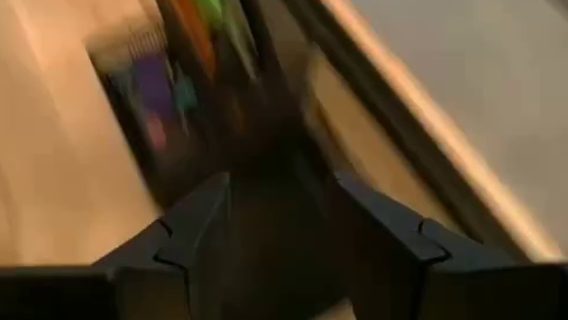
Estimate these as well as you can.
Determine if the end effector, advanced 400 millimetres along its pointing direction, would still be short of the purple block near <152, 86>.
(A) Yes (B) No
(B) No
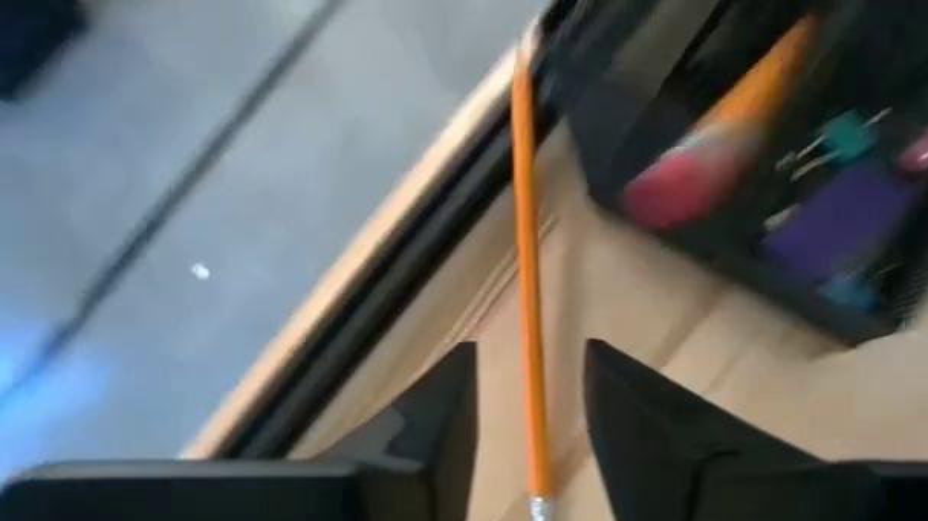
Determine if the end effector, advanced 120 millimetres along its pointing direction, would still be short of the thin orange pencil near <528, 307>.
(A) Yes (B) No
(B) No
